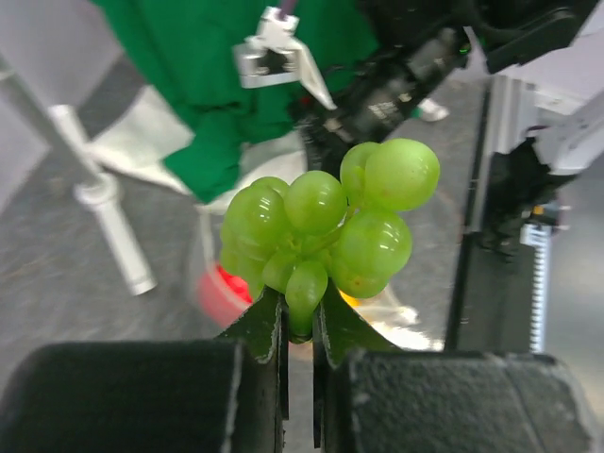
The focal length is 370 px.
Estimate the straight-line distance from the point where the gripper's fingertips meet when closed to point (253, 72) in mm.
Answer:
166

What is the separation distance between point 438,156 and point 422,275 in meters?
0.23

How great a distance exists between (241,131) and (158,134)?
15.9 cm

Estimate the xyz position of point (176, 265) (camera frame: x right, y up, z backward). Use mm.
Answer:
(-197, -57, -555)

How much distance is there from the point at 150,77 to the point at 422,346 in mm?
572

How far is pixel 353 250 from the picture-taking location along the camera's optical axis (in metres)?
0.10

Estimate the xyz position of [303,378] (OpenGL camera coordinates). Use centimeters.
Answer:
(-0.1, -3.8, -9.2)

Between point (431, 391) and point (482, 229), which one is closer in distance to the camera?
point (431, 391)

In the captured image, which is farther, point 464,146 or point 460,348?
point 464,146

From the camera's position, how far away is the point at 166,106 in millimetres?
648

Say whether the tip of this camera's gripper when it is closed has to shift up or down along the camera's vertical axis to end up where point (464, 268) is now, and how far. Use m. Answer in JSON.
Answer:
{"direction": "down", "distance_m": 0.047}

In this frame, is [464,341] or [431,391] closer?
[431,391]

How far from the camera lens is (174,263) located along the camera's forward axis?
55.6cm

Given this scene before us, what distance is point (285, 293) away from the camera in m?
0.11

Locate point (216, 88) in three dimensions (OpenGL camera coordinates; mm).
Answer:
(-127, 195, -516)

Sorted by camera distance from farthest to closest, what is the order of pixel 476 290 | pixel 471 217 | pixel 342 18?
1. pixel 471 217
2. pixel 476 290
3. pixel 342 18

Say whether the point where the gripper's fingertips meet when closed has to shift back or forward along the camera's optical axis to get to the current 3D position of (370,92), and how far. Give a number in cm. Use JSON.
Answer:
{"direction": "forward", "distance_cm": 13.6}

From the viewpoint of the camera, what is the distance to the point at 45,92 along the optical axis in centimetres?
59.6

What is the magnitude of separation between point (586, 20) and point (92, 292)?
0.61 m

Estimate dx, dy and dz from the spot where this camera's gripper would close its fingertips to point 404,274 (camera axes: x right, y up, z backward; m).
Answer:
(0.154, -0.054, -0.433)

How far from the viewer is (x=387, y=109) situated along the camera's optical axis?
0.949 feet

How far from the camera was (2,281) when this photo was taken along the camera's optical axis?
523 millimetres

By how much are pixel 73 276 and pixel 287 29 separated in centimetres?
48.5

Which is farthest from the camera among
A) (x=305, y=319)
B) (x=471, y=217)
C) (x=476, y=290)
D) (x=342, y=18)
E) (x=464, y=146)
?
(x=464, y=146)

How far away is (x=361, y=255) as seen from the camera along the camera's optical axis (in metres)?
0.10

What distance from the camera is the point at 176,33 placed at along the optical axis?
451 mm

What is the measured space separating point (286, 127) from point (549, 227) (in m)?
0.48
